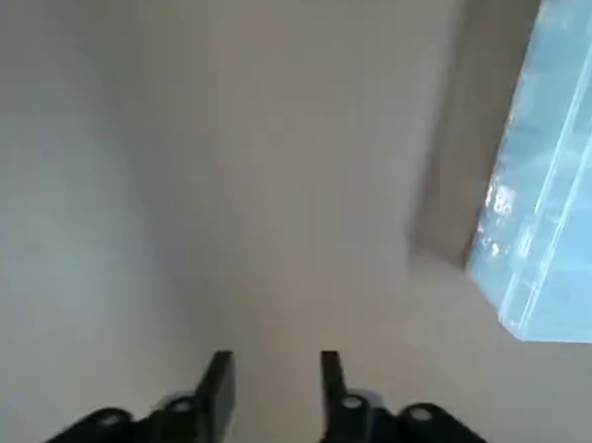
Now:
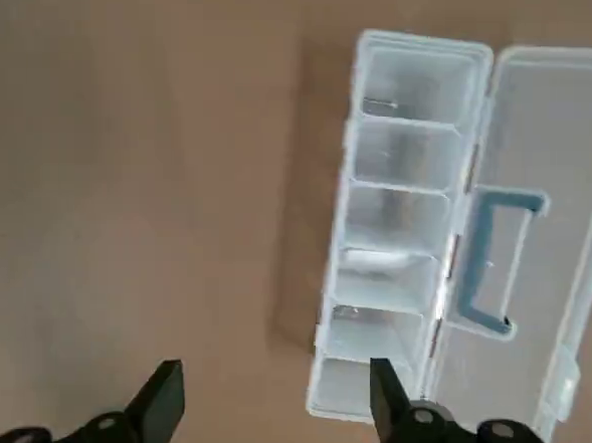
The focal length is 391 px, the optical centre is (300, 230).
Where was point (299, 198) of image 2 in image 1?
[468, 89]
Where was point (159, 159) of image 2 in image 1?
[304, 43]
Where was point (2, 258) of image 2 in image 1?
[106, 178]
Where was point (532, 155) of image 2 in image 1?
out of view
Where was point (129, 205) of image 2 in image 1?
[264, 104]
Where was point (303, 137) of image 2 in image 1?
[483, 9]
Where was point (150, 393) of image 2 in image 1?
on the gripper
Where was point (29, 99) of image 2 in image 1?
out of view
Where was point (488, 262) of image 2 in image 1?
out of view
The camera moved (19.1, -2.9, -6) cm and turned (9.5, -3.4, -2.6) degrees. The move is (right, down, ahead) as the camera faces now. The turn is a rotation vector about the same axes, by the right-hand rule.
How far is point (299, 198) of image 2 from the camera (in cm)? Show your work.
In image 1: (468, 89)
Lens distortion: small
With the camera's turn undone = (468, 89) rotated by (-9.5, 3.4, 2.6) degrees = (493, 164)
Shift in x = 493 - 299 = 194 px
Pixels from centre = 493 - 300 = 193 px
Depth = (focal length * move right - pixels from centre * move ahead) / shift = (391 * 19.1 - 193 * (-6)) / 194 = (7468.1 - (-1158)) / 194 = 8626.1 / 194 = 44.5 cm
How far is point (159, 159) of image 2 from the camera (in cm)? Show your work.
In image 1: (304, 43)
Lens distortion: small
With the camera's turn undone = (304, 43) rotated by (-9.5, 3.4, 2.6) degrees = (333, 118)
Shift in x = 333 - 159 = 174 px
Pixels from centre = 333 - 300 = 33 px
Depth = (focal length * move right - pixels from centre * move ahead) / shift = (391 * 19.1 - 33 * (-6)) / 174 = (7468.1 - (-198)) / 174 = 7666.1 / 174 = 44.1 cm
